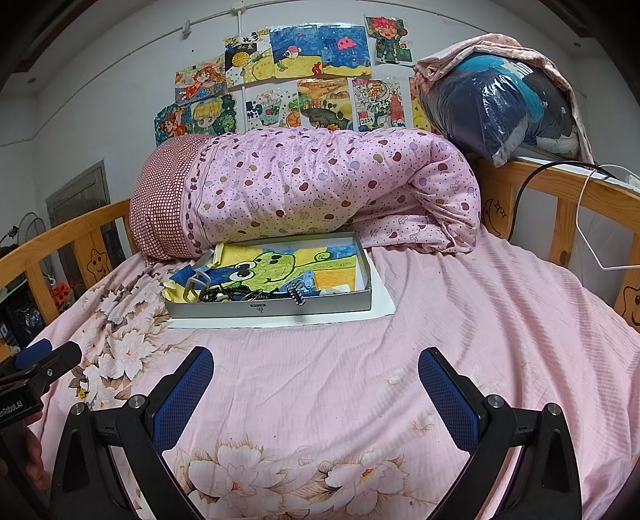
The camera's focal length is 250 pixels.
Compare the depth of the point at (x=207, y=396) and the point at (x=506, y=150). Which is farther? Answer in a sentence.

In terms of distance to the camera, between the point at (x=207, y=396) and the point at (x=506, y=150) the larger belongs to the point at (x=506, y=150).

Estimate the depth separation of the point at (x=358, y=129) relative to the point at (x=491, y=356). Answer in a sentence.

From the camera, the point at (x=358, y=129) is more distant than the point at (x=491, y=356) by 84.6 centimetres.

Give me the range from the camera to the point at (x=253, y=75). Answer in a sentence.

The camera's distance to the point at (x=253, y=75) comes out to 88.9 centimetres.

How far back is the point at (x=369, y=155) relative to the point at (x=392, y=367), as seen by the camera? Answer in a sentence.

Relative to the camera, the point at (x=369, y=155) is deeper than the point at (x=392, y=367) by 18.4 centimetres.

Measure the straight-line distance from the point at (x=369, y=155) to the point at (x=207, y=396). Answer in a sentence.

Taking depth into account, the point at (x=369, y=155) and the point at (x=207, y=396) are 47.4 centimetres apart.

